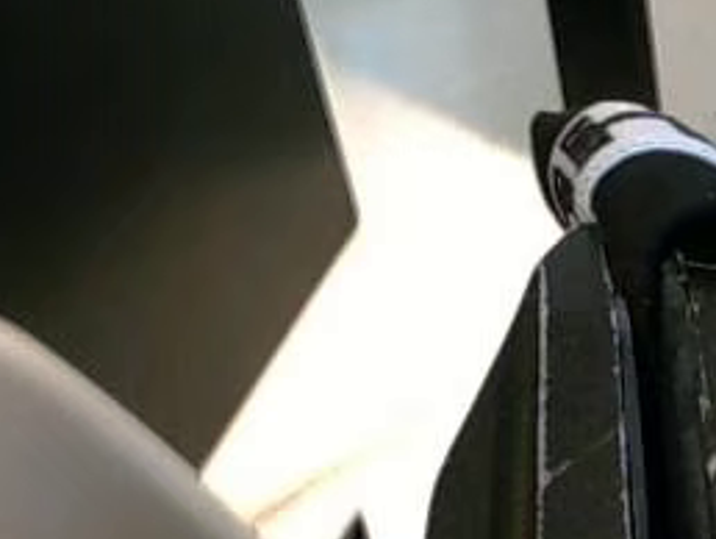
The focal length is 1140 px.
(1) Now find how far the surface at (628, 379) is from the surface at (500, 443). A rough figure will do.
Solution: 1 cm
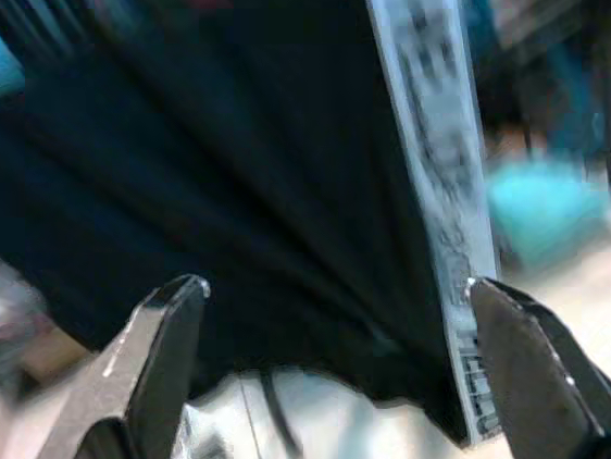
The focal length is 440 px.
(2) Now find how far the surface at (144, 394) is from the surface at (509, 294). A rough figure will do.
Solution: 7 cm
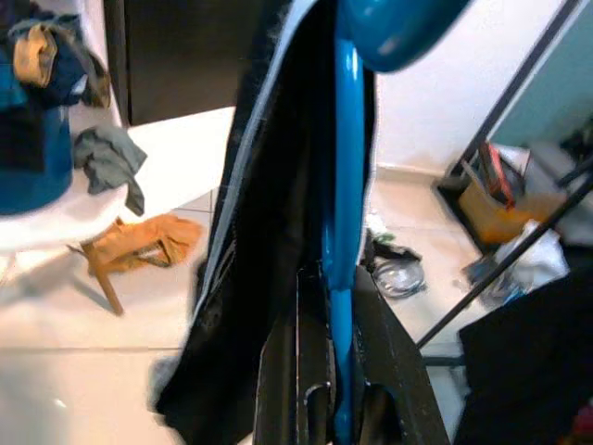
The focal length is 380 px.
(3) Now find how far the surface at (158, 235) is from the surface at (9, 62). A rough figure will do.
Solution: 71 cm
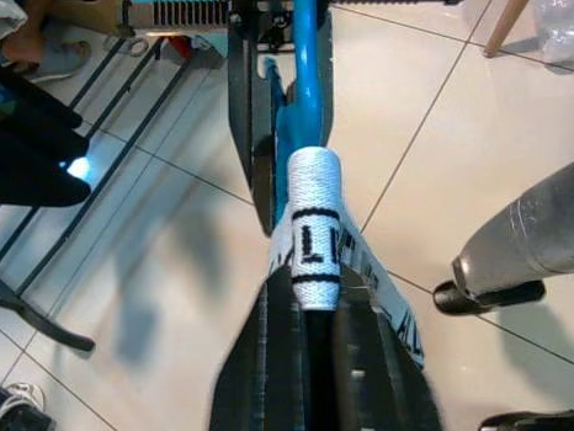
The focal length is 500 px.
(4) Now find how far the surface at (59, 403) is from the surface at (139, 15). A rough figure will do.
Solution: 107 cm
